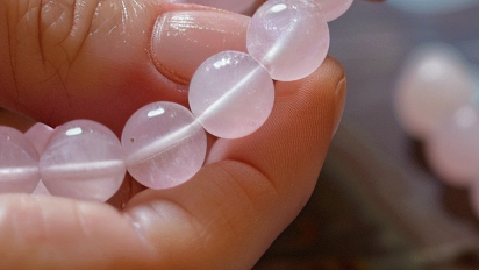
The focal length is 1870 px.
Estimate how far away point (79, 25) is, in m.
0.219
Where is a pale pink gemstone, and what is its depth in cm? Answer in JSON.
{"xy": [163, 146], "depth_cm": 21.6}
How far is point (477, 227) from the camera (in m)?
0.269
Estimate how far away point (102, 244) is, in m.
0.204
